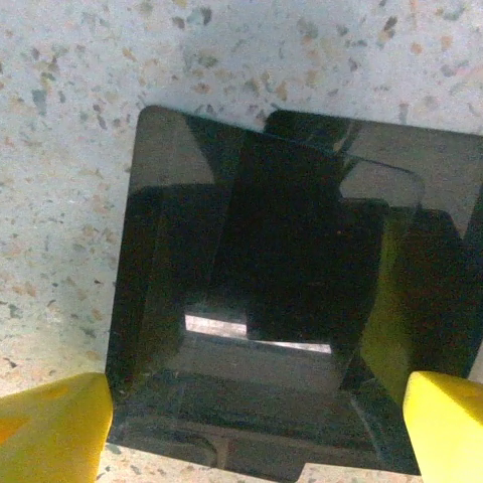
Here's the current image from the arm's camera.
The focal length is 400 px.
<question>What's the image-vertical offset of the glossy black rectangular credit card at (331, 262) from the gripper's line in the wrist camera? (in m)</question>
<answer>Measured in the wrist cam image, the glossy black rectangular credit card at (331, 262)'s vertical distance from the end effector's aim line is 0.033 meters up.</answer>
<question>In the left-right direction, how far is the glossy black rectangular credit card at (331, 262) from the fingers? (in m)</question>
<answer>The lateral shift required before the jaws line up with the glossy black rectangular credit card at (331, 262) is 0.015 meters right.</answer>
